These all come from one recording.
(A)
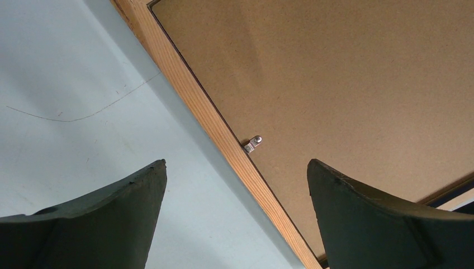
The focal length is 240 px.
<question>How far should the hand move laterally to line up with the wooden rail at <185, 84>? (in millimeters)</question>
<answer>left: 36</answer>
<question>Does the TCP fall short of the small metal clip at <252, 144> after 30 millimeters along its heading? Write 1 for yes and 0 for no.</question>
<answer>1</answer>
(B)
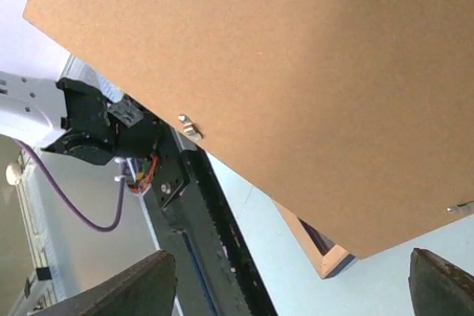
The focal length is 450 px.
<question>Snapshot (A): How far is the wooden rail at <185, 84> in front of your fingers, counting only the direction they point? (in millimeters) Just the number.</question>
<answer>53</answer>
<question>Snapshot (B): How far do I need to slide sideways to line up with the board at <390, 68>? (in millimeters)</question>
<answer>right: 55</answer>
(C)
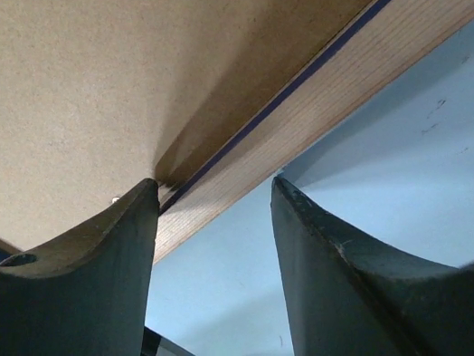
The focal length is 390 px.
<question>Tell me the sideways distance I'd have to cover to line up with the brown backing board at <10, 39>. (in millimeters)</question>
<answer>left: 67</answer>
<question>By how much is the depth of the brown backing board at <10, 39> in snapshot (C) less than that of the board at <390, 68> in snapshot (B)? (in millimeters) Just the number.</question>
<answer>125</answer>
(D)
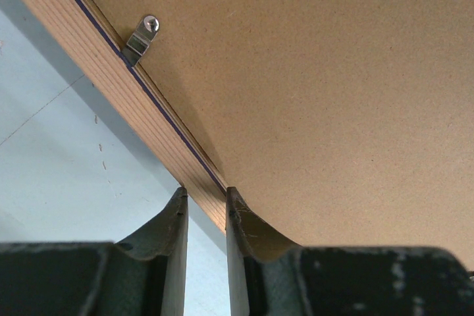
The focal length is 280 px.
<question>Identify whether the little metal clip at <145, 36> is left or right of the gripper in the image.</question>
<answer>left</answer>
